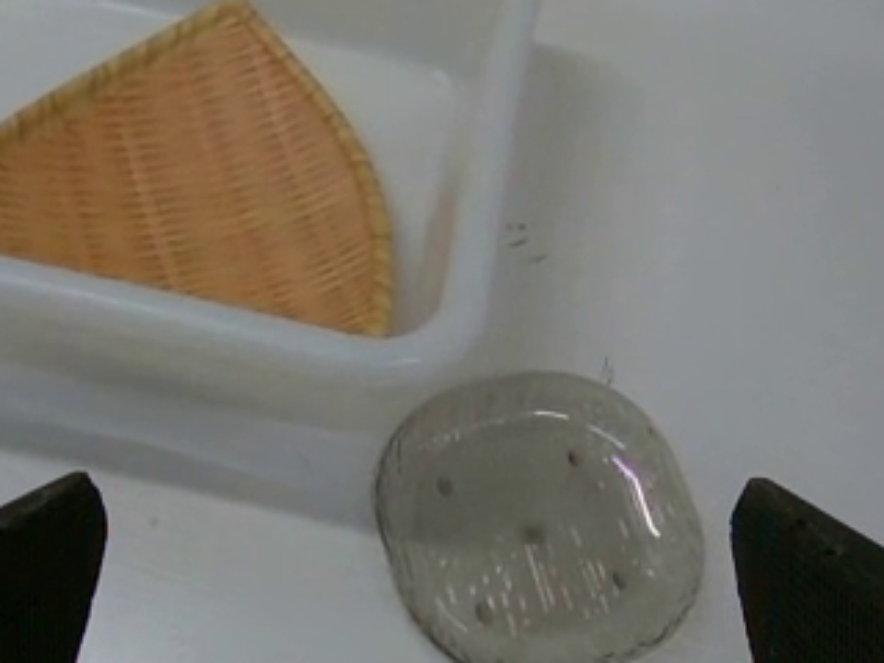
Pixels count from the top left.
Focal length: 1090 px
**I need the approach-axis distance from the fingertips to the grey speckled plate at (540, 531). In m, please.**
0.183 meters

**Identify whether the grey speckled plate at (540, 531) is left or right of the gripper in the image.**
right

